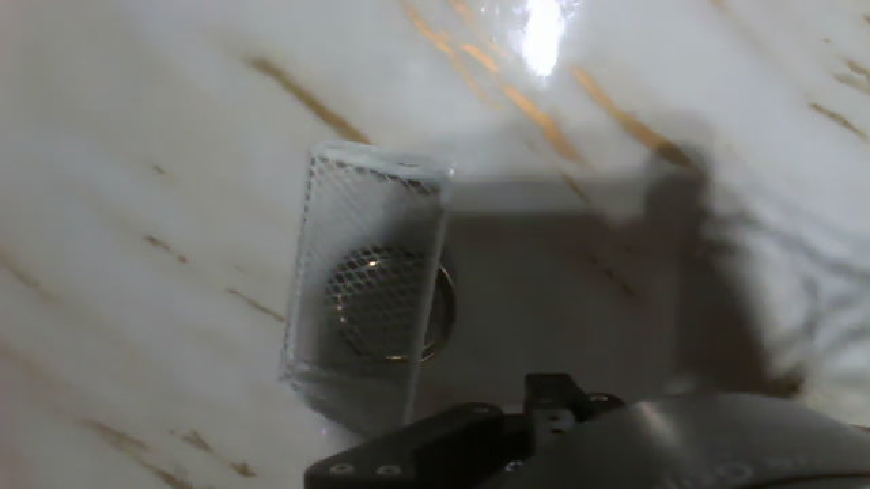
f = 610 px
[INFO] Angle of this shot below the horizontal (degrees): 73
